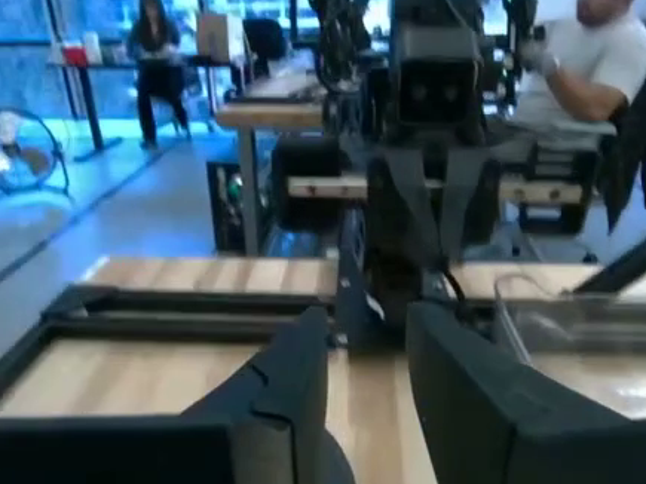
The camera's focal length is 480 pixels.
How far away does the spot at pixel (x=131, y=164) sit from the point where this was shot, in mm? 3938
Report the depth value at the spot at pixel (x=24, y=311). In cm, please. 208.0
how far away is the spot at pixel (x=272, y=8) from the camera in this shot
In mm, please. 3664
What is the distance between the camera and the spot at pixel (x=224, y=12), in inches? 135.1
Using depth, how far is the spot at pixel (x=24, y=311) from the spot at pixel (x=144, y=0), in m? 2.485
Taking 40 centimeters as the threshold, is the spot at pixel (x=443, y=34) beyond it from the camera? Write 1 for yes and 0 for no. 0
